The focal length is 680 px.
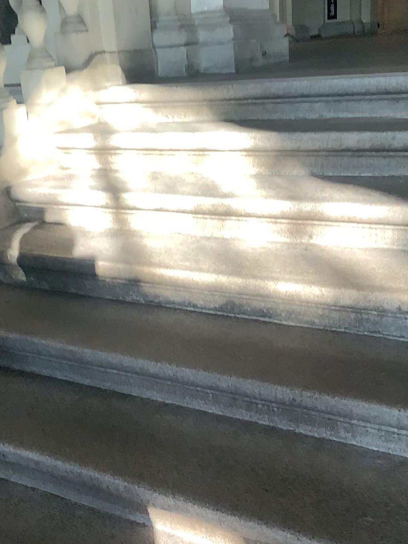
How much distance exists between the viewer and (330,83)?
2.58 m

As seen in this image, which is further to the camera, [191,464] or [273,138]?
[273,138]

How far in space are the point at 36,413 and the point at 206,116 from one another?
4.83ft

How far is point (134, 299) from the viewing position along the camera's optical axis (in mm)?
2076

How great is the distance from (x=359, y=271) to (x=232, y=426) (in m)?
0.57

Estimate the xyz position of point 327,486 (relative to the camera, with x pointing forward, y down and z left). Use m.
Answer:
(1.44, 0.46, -0.27)

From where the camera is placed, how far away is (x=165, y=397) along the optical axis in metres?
1.79

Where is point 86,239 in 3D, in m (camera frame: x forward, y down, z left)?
(2.34, -0.11, 0.41)

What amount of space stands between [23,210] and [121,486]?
136cm

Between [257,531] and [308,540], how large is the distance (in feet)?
0.36

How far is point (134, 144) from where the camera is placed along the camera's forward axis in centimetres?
271

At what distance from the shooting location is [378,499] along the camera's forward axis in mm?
1391

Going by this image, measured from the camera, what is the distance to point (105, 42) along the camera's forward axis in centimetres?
305

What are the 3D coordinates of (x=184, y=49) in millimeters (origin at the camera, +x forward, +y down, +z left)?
(3300, -1066, 93)

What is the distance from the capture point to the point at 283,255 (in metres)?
2.04

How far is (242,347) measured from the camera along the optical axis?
5.90ft

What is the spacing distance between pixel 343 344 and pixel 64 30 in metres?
1.93

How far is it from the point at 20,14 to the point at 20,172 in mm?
609

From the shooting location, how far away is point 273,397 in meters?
1.62
